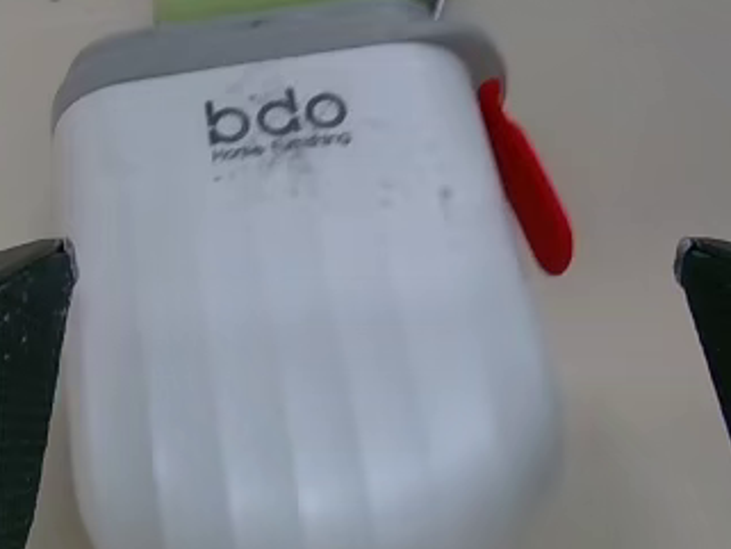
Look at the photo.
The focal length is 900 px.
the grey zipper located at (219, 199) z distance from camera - No grey zipper in view.
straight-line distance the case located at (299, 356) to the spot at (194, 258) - 1.8 cm.
